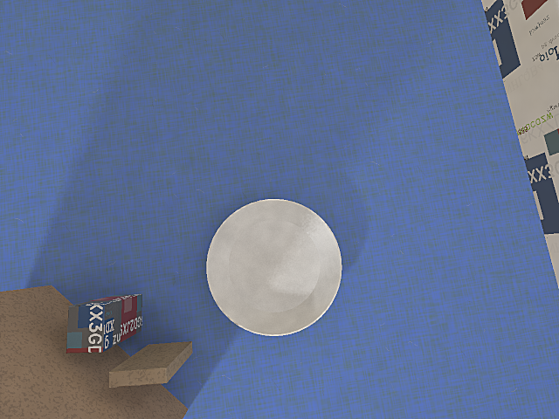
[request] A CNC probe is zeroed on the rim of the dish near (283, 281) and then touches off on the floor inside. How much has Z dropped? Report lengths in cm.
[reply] 2.5 centimetres
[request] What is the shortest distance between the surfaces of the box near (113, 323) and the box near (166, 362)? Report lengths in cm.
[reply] 1.6 centimetres
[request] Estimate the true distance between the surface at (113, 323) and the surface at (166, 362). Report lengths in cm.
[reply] 5.9 centimetres
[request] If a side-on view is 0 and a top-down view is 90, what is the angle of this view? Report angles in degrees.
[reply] 82 degrees
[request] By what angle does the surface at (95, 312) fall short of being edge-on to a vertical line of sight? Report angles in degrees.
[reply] 90 degrees
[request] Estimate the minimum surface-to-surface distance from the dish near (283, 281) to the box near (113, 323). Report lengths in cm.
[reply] 7.6 centimetres
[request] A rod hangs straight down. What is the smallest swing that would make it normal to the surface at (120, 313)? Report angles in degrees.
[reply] 90 degrees
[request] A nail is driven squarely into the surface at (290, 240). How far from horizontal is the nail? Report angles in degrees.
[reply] 90 degrees
